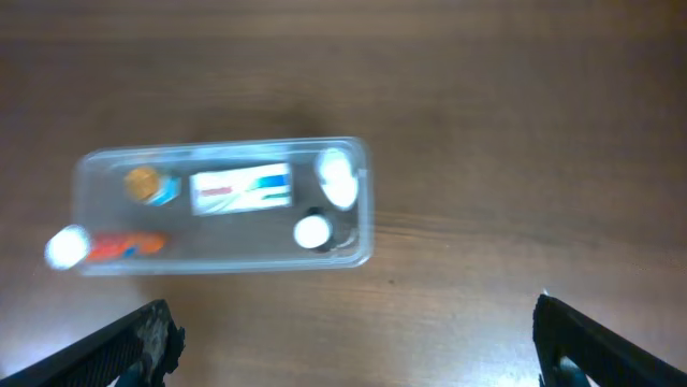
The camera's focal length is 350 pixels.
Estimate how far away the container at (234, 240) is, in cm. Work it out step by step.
Real span: about 42.3 cm
Edge pixels: (73, 214), (372, 201)
Span in the image = sqrt((372 - 73)^2 + (214 - 201)^2) = 299 px
Distance from the camera = focal length * real span / span in the image = 350 * 42.3 / 299 = 49.5 cm
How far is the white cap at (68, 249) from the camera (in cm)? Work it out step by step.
Real span: about 3.6 cm
Edge pixels: (58, 233), (77, 263)
Span in the image = sqrt((77 - 58)^2 + (263 - 233)^2) = 36 px
Distance from the camera = focal length * real span / span in the image = 350 * 3.6 / 36 = 35.0 cm
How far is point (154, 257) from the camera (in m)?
0.471
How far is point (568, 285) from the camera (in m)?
0.415
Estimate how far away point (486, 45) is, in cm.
45.8
